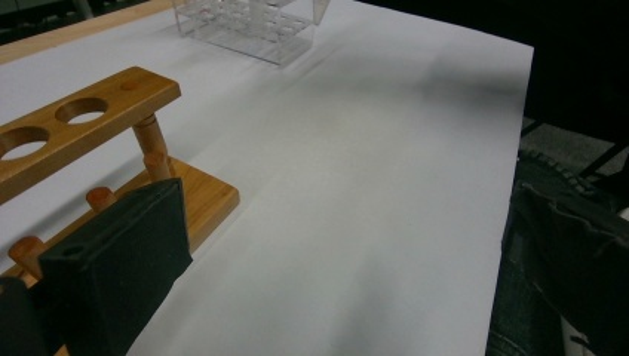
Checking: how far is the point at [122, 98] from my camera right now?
16.5cm
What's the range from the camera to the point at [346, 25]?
48.2cm
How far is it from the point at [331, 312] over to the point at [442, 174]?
15.2cm
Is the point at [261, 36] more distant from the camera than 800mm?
no
